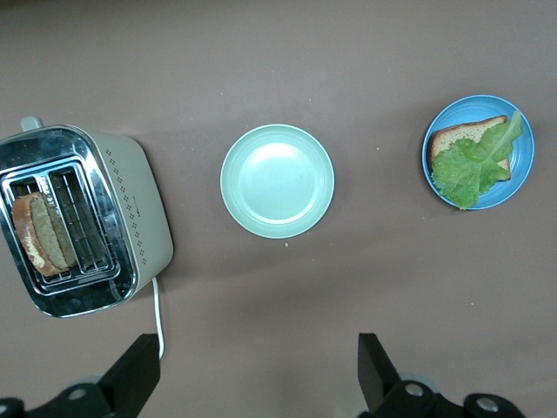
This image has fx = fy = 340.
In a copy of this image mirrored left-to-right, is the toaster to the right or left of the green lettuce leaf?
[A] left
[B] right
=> [B] right
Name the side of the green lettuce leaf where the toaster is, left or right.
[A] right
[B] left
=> [B] left
